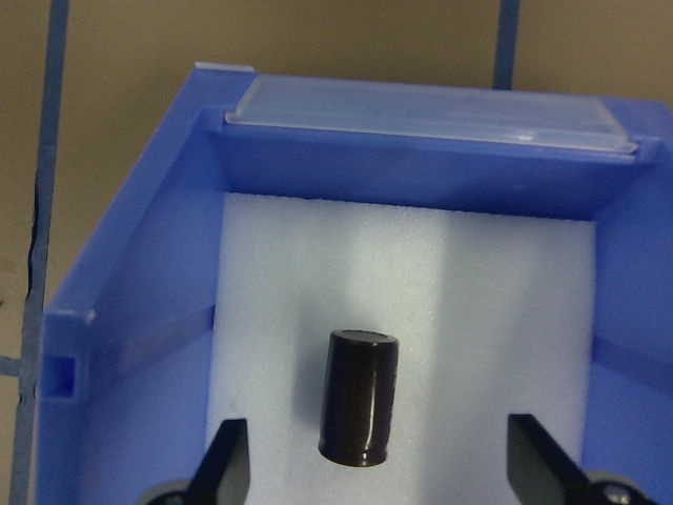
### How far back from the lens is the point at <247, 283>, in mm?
233 millimeters

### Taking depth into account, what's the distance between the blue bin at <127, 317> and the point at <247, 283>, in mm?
88 millimeters

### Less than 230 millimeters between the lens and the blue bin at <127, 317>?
yep

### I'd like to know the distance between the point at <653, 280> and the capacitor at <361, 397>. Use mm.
126 millimeters

